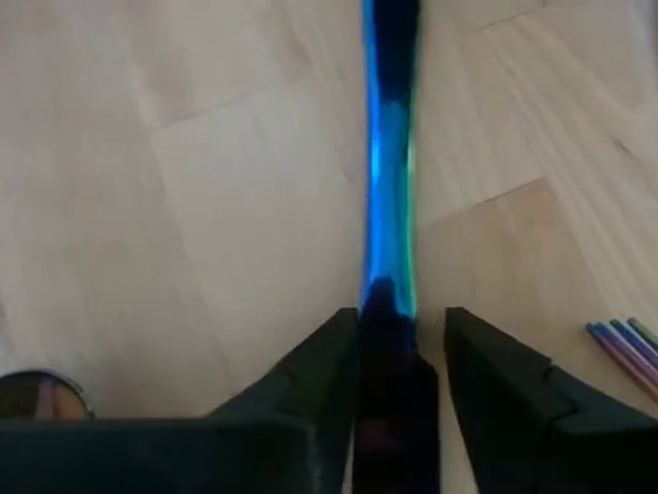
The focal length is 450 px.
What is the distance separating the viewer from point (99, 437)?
0.118ft

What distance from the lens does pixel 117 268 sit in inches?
4.43

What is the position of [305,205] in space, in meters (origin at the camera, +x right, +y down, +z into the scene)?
(-0.006, -0.010, 0.112)

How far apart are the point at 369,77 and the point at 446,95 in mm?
20

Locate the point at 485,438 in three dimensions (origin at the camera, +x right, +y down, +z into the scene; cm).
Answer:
(2.8, 3.5, 7.7)

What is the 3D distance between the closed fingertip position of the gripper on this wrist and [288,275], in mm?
32

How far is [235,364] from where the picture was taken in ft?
0.350

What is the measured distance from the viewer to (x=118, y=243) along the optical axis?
0.113 m

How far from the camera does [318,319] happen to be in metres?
0.107

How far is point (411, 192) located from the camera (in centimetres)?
10.9

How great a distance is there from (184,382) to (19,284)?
4.7cm

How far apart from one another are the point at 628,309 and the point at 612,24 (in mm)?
77

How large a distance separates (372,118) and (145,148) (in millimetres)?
58

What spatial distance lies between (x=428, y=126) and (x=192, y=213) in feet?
0.207

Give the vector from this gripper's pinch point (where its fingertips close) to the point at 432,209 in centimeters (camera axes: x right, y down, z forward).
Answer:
(0.6, -2.9, 0.1)

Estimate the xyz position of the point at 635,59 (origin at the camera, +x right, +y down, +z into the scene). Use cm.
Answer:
(8.2, -5.0, 11.1)

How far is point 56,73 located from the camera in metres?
0.122

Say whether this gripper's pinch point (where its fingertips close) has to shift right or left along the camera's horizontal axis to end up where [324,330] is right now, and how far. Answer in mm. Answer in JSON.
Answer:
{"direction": "left", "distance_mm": 21}

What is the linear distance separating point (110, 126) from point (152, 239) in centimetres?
3.2

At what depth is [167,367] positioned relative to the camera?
0.354 feet

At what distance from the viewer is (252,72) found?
118 millimetres

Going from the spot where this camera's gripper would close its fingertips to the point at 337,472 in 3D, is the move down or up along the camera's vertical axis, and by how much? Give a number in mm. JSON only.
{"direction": "down", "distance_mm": 18}

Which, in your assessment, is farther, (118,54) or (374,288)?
(118,54)
